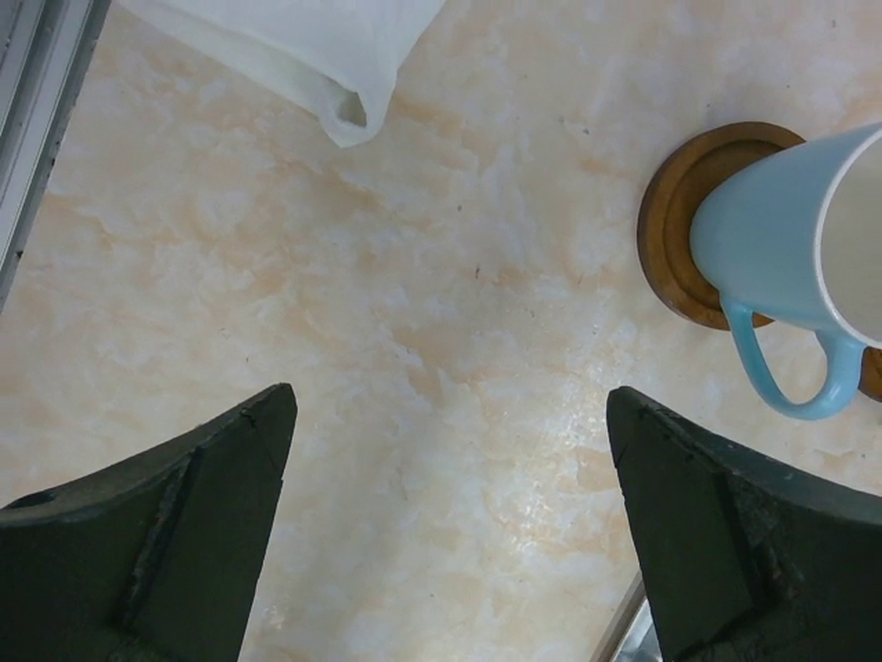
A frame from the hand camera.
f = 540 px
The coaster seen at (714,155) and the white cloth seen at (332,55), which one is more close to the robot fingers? The white cloth
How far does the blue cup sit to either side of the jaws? Right: 4.9 inches
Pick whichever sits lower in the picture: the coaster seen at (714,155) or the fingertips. The fingertips
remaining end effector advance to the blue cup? 2.9 inches
